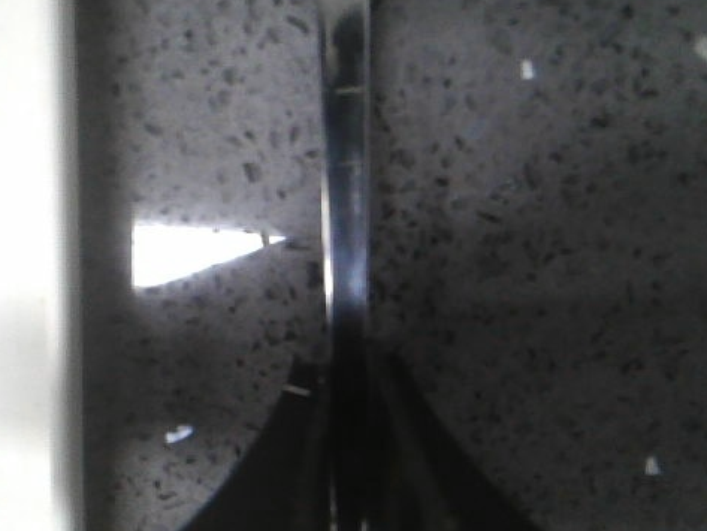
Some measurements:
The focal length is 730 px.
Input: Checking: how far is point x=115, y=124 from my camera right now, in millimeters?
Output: 119 millimeters
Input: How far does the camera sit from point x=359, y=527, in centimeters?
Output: 11 centimeters
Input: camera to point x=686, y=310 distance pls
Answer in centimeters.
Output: 12 centimeters
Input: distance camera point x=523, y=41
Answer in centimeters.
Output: 11 centimeters
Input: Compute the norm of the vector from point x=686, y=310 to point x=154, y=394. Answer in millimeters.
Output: 91 millimeters
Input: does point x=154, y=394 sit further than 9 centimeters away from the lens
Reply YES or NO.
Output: YES
